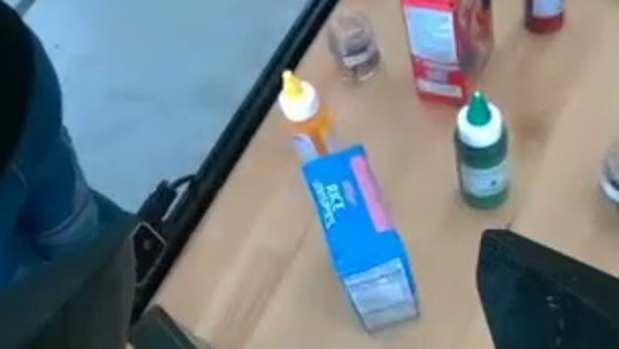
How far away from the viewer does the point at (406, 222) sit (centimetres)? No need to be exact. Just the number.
52

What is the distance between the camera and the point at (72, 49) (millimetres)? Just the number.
2078

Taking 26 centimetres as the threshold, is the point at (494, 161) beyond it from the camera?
Yes

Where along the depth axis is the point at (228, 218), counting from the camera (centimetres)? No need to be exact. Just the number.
56

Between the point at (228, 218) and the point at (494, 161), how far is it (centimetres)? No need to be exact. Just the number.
23

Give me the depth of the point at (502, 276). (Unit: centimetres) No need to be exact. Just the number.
10

